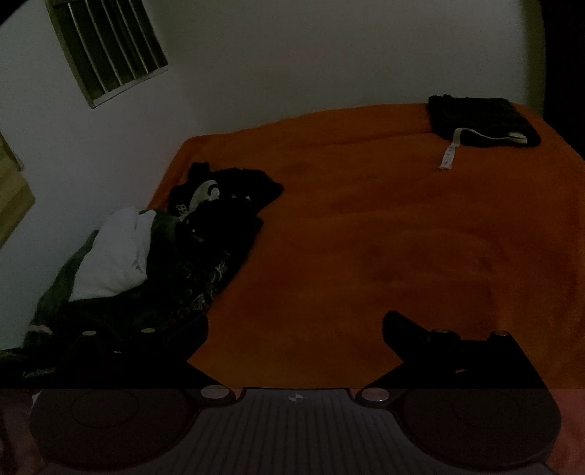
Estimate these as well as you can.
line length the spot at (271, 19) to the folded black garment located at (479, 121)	863 millimetres.
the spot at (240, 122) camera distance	1151 millimetres.
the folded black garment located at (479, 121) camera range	588 millimetres.
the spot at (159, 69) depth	876 millimetres.
